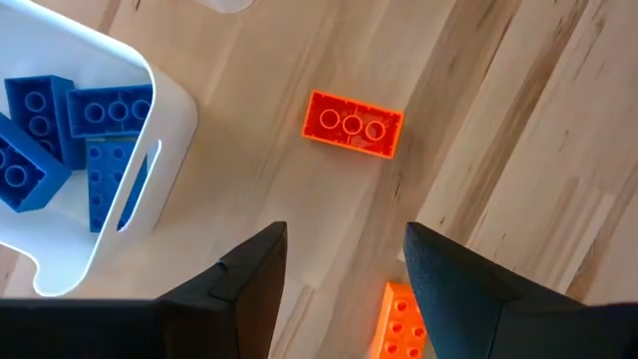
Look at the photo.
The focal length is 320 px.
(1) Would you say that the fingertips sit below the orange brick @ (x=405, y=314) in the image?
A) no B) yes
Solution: A) no
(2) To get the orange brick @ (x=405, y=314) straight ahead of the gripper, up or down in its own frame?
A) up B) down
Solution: B) down
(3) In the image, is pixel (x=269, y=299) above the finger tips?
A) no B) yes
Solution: A) no
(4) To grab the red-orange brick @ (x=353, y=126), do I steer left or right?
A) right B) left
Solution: A) right
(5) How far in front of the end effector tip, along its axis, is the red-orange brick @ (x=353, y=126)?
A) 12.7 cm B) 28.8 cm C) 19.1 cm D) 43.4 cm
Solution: A) 12.7 cm
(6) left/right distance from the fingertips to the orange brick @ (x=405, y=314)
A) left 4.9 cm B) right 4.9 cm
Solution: B) right 4.9 cm
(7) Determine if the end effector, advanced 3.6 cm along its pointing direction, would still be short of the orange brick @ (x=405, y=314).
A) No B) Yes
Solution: B) Yes
